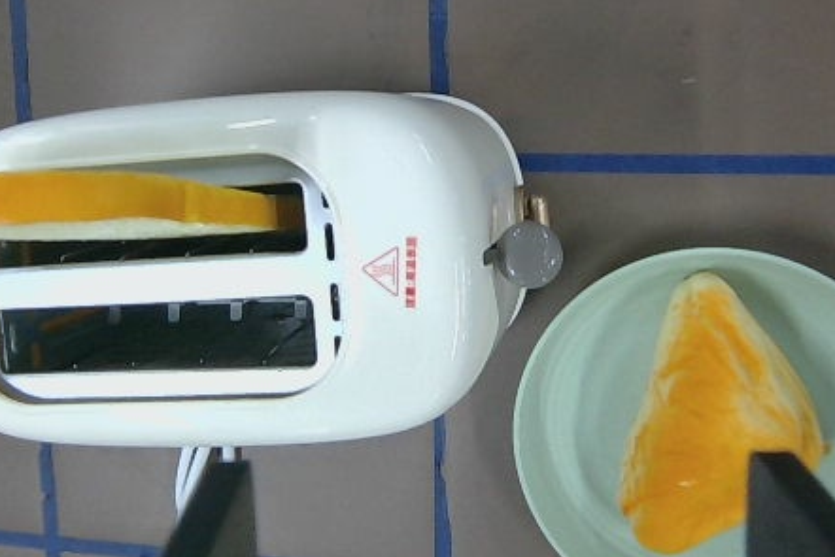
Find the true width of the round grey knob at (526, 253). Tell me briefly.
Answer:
The width across the round grey knob at (526, 253) works out to 24 mm.
